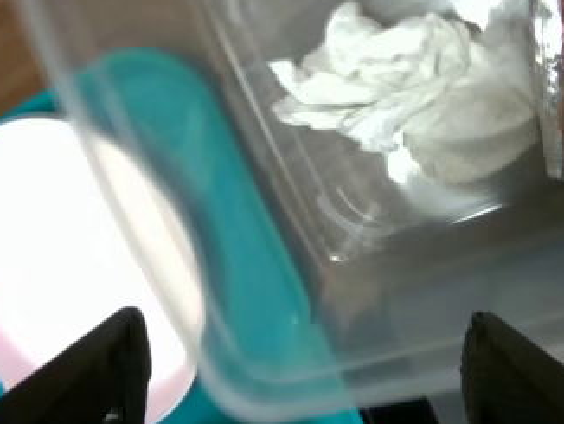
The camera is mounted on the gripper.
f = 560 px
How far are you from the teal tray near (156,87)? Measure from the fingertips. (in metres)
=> ~0.155 metres
